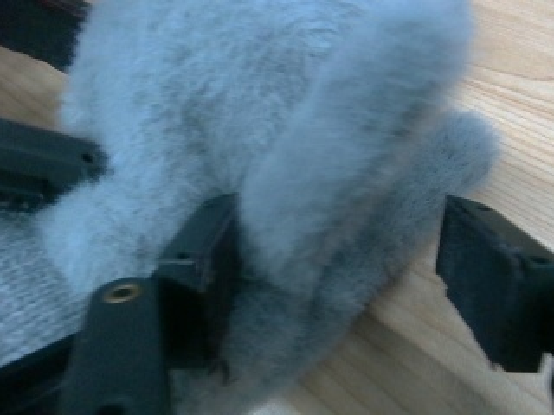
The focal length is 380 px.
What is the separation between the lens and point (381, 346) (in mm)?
113

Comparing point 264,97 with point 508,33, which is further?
point 508,33

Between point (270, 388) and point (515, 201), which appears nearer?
point (270, 388)

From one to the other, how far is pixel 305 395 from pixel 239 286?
1.79 inches

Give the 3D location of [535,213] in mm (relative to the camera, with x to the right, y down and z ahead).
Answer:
(86, 2, 118)

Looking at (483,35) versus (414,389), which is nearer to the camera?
(414,389)

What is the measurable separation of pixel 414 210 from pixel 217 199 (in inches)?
1.96

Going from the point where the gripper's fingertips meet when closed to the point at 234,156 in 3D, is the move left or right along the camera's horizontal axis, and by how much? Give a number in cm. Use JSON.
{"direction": "left", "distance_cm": 2.7}

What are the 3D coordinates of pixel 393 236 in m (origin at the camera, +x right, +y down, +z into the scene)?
(0.030, 0.007, 0.095)

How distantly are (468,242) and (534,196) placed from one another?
0.204 feet

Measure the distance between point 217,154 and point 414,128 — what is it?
4.6 centimetres

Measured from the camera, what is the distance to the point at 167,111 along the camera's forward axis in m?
0.101

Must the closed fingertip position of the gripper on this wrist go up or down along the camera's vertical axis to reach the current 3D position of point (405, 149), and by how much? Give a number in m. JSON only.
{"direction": "up", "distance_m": 0.020}

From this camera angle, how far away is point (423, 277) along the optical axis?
0.116 meters

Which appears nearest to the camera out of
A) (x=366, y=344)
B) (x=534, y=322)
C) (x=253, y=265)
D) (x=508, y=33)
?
(x=534, y=322)

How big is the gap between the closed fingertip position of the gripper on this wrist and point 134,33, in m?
0.087

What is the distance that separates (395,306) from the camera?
0.381 ft

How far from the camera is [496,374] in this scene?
104 mm

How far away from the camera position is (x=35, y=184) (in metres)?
0.091

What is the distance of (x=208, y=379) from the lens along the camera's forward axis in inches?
3.12

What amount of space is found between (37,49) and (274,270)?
119mm

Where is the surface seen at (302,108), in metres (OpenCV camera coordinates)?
(0.006, -0.023, 0.086)

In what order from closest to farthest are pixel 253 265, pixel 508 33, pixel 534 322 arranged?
pixel 534 322, pixel 253 265, pixel 508 33

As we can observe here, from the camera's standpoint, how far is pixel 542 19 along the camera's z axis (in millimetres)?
147

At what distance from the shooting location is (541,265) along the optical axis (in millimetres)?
62

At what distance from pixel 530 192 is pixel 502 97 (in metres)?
0.040

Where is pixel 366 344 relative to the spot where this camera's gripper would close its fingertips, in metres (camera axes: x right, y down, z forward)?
(0.010, 0.036, 0.002)
